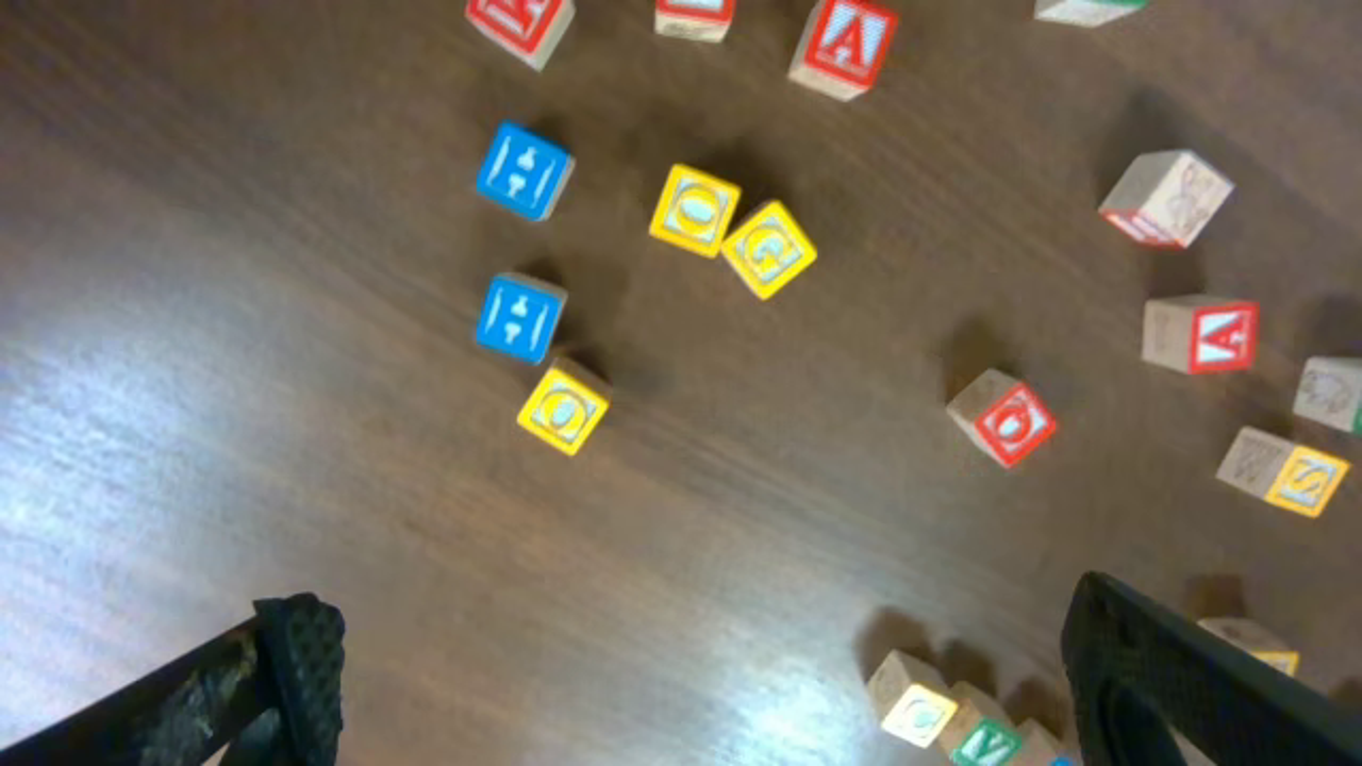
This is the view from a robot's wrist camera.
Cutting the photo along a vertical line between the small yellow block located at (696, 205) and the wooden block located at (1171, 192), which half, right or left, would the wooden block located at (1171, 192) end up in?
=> right
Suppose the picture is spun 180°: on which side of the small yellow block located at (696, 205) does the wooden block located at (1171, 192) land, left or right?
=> left
